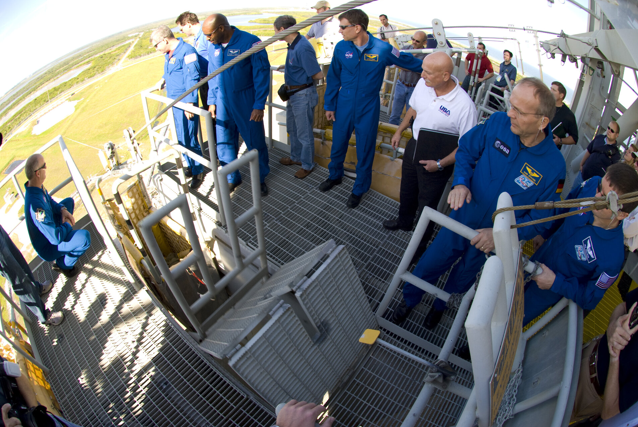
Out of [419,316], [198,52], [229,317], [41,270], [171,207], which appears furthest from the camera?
[198,52]

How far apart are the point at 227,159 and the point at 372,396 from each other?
2.78 metres

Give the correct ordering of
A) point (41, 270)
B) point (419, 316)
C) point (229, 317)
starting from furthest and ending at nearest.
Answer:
point (41, 270), point (419, 316), point (229, 317)

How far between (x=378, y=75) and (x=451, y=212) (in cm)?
142

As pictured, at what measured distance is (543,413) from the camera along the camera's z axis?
129 cm

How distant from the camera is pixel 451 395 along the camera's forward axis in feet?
5.77

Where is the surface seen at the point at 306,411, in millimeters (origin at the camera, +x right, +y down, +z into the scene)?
(-47, 764, 1198)

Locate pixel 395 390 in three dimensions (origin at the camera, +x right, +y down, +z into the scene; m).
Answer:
(0.44, 1.02, 1.80)

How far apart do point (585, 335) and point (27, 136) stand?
1903 cm

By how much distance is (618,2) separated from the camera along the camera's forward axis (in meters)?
2.59

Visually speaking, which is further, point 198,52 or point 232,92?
point 198,52

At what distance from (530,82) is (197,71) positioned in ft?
10.3

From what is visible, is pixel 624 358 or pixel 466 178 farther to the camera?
pixel 466 178

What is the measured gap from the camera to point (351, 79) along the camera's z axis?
2862 mm

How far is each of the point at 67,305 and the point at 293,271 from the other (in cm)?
233

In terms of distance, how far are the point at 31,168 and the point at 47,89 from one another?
14.1 metres

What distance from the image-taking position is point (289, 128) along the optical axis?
11.7ft

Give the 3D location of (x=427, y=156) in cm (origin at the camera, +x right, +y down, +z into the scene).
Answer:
(87, -46, 249)

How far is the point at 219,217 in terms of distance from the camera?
9.94ft

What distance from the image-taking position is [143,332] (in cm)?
241

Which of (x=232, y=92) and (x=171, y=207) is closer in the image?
(x=171, y=207)

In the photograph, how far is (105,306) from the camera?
2.61 meters

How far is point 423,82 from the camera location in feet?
8.14
